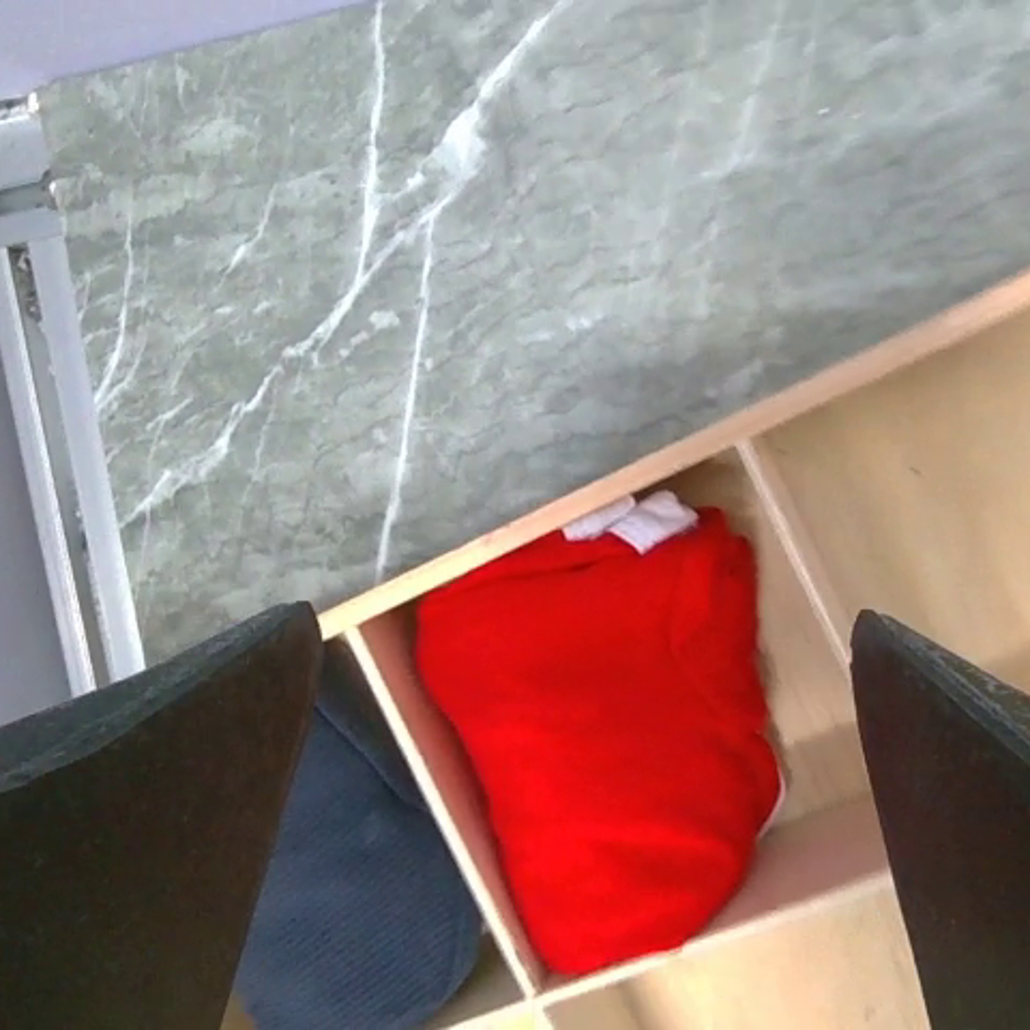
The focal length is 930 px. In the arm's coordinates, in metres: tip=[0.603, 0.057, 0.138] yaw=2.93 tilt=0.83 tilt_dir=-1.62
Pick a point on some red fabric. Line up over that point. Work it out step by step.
Red fabric: pixel (586, 642)
Going straight down, the gripper lands at: (652, 572)
Error right in the picture ≈ -0.015 m
Error up in the picture ≈ -0.016 m
Picture right, in the arm's axes = (cos(yaw), sin(yaw)) = (cos(2.93), sin(2.93)) = (-0.978, 0.210)
Picture up, in the arm's axes = (-sin(yaw), cos(yaw)) = (-0.210, -0.978)
Move = error right * picture right + error up * picture up = -0.015 * (-0.978, 0.210) + (-0.016) * (-0.210, -0.978) = (0.018, 0.012) m
Goal = tip + move = (0.603, 0.057) + (0.018, 0.012) = (0.621, 0.069) m
Distance to move = sqrt(0.018^2 + 0.012^2) = 0.022 m
Lined up before the move (within 0.02 m)? 0.022 >= 0.02, so no
